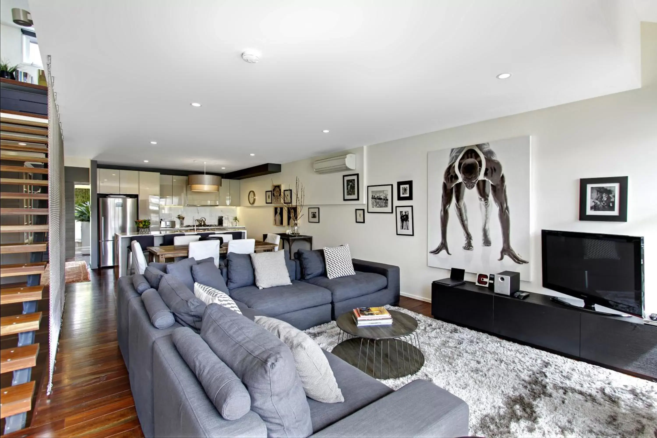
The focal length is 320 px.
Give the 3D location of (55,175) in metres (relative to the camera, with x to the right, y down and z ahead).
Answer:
(-2.35, -0.38, 2.79)

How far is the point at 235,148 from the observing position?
5777 mm

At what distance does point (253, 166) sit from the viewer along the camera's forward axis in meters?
8.16

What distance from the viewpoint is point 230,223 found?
9.81 m

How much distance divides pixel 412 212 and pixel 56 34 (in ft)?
14.0

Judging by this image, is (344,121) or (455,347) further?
(344,121)

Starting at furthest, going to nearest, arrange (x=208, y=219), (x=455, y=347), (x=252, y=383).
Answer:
(x=208, y=219) → (x=455, y=347) → (x=252, y=383)

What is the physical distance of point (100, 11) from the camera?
1.81m

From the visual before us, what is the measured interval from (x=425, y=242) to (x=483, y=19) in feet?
10.7

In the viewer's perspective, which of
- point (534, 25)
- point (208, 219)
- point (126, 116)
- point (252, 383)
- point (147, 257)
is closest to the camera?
point (252, 383)

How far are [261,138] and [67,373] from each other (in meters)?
3.64

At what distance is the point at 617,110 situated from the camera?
3082 millimetres

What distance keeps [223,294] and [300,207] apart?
4.88 meters

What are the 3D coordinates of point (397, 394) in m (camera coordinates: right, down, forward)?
(0.31, 0.79, 1.46)

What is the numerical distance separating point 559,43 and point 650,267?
2208 millimetres

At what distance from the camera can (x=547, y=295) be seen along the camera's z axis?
343 cm

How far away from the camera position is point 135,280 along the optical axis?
2.89 metres

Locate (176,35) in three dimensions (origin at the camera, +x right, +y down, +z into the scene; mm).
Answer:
(-962, -1162, 2057)

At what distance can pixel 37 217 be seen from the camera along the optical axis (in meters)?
1.87

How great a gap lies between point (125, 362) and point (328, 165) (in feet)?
14.2

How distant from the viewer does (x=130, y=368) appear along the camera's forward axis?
2.37m

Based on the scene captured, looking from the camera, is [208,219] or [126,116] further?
[208,219]

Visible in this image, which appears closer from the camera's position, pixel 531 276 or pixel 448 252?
pixel 531 276
